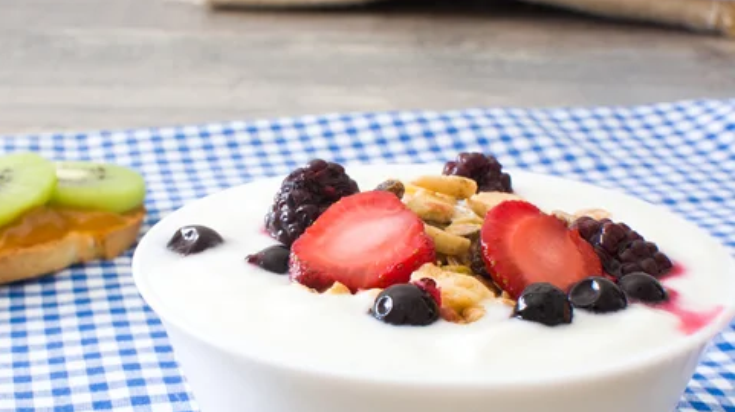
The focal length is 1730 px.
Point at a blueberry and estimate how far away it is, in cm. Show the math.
Location: (405, 305)
Endpoints: (373, 304), (437, 310)
Apparent size = √((437 − 373)² + (310 − 304)²) = 64 px
Actual size ≈ 1.3 cm
Distance from the camera = focal length × actual size ÷ apparent size = 1730 × 1.3 ÷ 64 = 35.1 cm
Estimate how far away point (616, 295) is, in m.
0.365
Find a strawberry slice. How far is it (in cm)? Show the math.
Location: (361, 244)
Endpoints: (289, 261), (422, 231)
Apparent size = √((422 − 289)² + (261 − 231)²) = 136 px
Actual size ≈ 3.0 cm
Distance from the camera = focal length × actual size ÷ apparent size = 1730 × 3.0 ÷ 136 = 38.2 cm
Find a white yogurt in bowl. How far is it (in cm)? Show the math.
Location: (411, 350)
Endpoints: (141, 290), (718, 304)
Apparent size = √((718 − 141)² + (304 − 290)²) = 577 px
Actual size ≈ 12.1 cm
Distance from the camera = focal length × actual size ÷ apparent size = 1730 × 12.1 ÷ 577 = 36.3 cm
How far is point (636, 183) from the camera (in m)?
0.592
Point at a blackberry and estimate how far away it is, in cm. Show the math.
Location: (622, 247)
Endpoints: (573, 223), (667, 272)
Apparent size = √((667 − 573)² + (272 − 223)²) = 106 px
Actual size ≈ 2.4 cm
Distance from the camera = focal length × actual size ÷ apparent size = 1730 × 2.4 ÷ 106 = 39.2 cm
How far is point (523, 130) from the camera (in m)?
0.622
